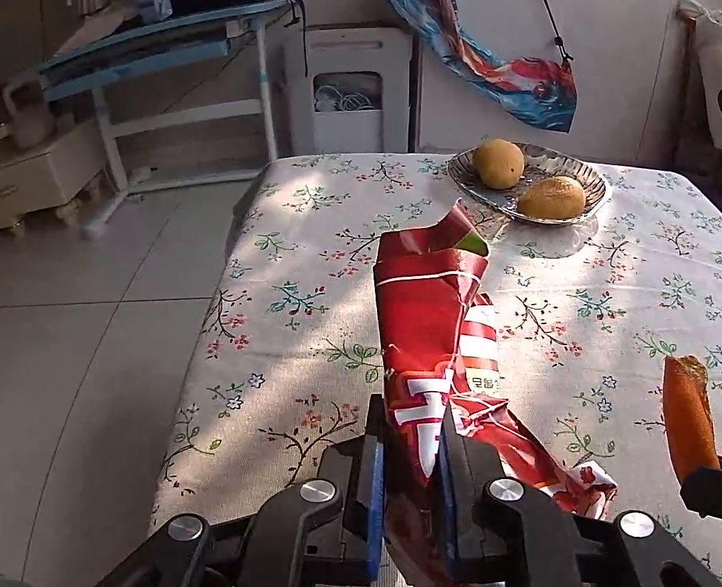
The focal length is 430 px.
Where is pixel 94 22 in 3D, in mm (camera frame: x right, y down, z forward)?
(-755, -735, 834)

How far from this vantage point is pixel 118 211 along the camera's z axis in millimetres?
1272

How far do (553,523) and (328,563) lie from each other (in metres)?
0.04

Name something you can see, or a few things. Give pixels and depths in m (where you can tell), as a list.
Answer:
- glass dish (598, 188)
- floral tablecloth (649, 279): 0.276 m
- blue desk (162, 49): 0.831 m

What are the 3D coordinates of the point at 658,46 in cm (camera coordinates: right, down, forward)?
(90.8, -79.2, 94.1)

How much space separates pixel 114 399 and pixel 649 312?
85.9cm

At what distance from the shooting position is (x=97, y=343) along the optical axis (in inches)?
32.99

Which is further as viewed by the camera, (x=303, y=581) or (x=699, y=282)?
(x=699, y=282)

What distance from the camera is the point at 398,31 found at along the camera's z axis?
3.324 feet

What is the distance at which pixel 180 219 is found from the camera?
1.20 m

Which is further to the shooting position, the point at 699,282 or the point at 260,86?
the point at 260,86

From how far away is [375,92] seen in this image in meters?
1.14

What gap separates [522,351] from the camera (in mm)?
233

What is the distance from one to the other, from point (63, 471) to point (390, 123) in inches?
46.86

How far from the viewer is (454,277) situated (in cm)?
11.3

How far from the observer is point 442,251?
0.12 meters

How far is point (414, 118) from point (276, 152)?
434 mm

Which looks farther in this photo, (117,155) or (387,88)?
(117,155)
